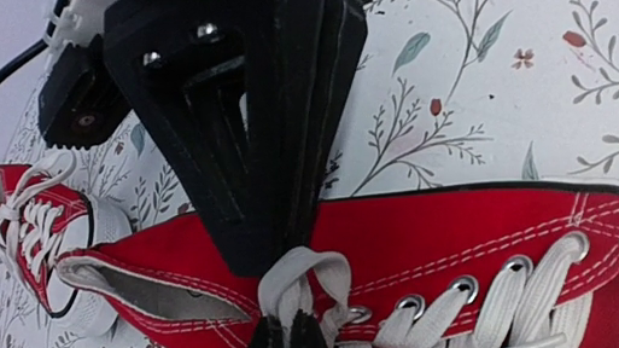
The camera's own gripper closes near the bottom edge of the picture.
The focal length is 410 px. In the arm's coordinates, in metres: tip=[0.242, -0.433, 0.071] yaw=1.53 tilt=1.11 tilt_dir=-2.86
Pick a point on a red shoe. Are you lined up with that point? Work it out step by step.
Red shoe: pixel (41, 218)
Spot straight below the gripper: (378, 339)
Error right in the image ≈ -0.202 m
Error up in the image ≈ 0.068 m
Image right, in the arm's axes = (cos(yaw), sin(yaw)) = (cos(1.53), sin(1.53)) = (0.041, 0.999)
Image up, in the arm's axes = (-sin(yaw), cos(yaw)) = (-0.999, 0.041)
Move = error right · image right + error up · image up = -0.202 · (0.041, 0.999) + 0.068 · (-0.999, 0.041) = (-0.076, -0.199) m
Target = tip + move = (0.242, -0.433) + (-0.076, -0.199) = (0.166, -0.632) m
Length of the move = √((-0.076)² + (-0.199)²) = 0.213 m
Lined up (within 0.02 m)? 0.213 ≥ 0.02, so no
